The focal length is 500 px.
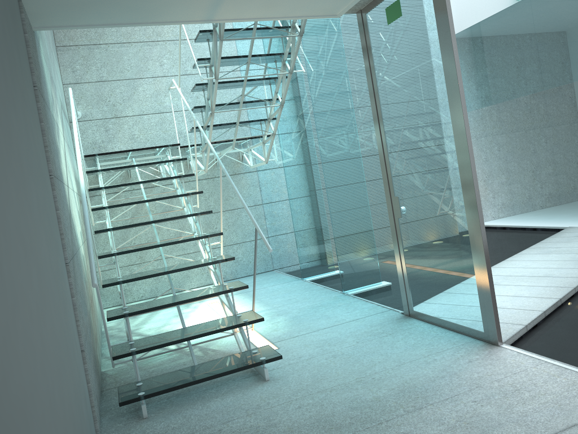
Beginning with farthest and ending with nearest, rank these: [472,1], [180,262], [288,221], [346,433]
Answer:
[472,1], [180,262], [288,221], [346,433]

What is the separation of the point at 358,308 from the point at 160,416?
1.76m

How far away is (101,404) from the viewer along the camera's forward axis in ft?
8.79

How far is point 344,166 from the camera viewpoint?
12.7 ft

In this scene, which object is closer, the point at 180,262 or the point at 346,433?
the point at 346,433

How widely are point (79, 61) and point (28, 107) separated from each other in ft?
12.6

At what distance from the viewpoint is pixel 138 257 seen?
550 cm

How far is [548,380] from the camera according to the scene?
6.94 feet

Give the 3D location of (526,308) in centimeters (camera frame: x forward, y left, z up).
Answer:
(309, -147, -67)

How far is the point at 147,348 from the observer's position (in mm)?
2639

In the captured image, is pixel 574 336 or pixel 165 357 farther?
pixel 165 357

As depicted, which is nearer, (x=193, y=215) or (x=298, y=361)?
(x=298, y=361)

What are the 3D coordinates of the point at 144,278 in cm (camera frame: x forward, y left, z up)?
(310, 89, -49)

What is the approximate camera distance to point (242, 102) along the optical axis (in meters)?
4.45

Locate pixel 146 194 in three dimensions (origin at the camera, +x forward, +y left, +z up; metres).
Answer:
(5.55, 1.58, 0.06)

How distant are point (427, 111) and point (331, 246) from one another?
1.82 meters

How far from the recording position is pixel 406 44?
288cm

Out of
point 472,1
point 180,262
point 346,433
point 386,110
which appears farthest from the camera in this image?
point 472,1

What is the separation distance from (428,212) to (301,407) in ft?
4.42

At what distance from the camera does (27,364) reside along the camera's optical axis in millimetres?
1045

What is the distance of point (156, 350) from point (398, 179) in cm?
204

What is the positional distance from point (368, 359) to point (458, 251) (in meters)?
0.77

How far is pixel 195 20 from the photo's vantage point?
2.85 metres
